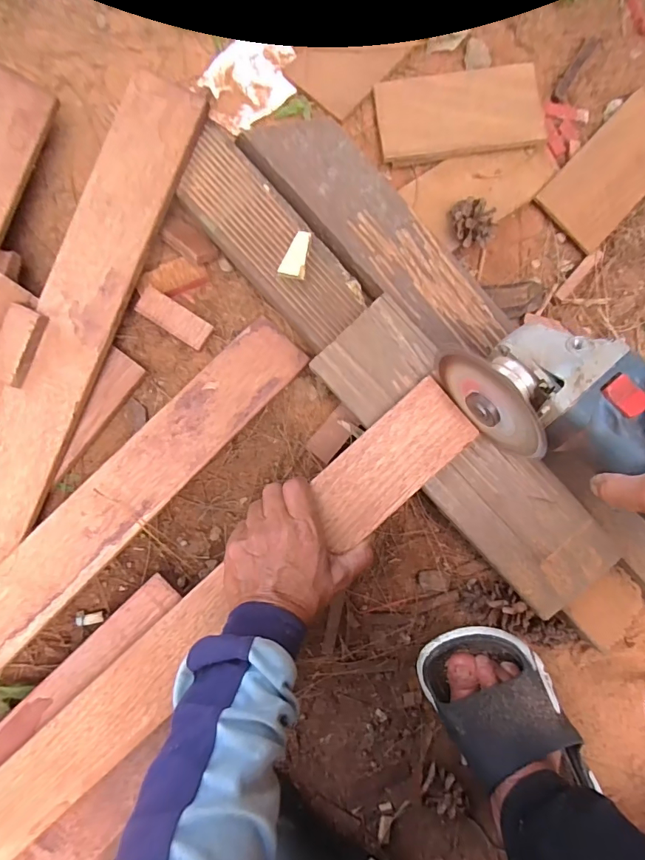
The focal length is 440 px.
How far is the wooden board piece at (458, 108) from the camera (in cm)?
42.9
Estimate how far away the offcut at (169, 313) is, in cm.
41.5
